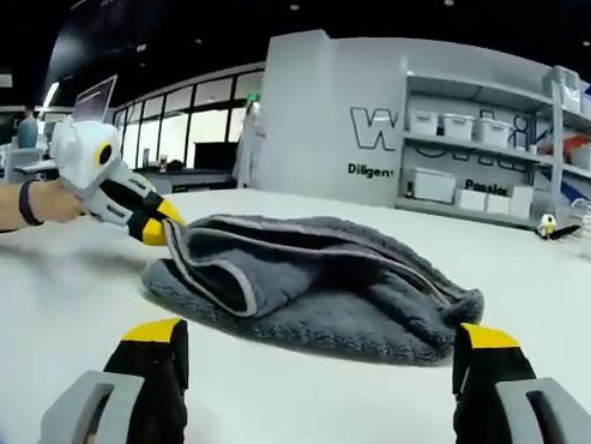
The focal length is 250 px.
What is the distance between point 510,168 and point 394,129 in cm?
135.5

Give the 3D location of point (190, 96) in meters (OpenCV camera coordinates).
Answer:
(-2.052, -2.337, 4.109)

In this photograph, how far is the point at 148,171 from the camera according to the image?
225.0 centimetres

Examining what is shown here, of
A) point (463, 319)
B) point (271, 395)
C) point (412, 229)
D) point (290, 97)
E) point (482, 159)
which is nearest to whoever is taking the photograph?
point (271, 395)

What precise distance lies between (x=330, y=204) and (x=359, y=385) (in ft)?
2.84

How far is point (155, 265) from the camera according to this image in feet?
0.75

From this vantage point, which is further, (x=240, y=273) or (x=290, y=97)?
(x=290, y=97)

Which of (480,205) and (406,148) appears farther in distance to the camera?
(406,148)

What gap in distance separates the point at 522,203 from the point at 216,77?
4.70m

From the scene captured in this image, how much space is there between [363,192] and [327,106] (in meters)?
1.05

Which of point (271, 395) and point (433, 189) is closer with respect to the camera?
point (271, 395)

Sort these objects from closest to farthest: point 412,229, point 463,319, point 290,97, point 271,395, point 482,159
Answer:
point 271,395, point 463,319, point 412,229, point 482,159, point 290,97

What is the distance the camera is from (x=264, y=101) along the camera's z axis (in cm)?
277.6

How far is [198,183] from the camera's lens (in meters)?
2.38

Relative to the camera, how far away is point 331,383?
14.0 cm

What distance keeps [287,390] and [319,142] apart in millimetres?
2764

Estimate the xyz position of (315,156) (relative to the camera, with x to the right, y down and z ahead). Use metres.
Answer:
(0.222, -0.722, 2.743)

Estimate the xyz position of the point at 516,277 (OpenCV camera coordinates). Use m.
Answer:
(0.361, 0.099, 0.295)

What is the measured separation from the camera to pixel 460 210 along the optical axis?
176.4 cm

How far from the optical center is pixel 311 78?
2.55m

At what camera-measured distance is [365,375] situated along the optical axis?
147 mm

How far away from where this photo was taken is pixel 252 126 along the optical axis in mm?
2613

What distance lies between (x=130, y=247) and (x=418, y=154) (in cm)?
261.0
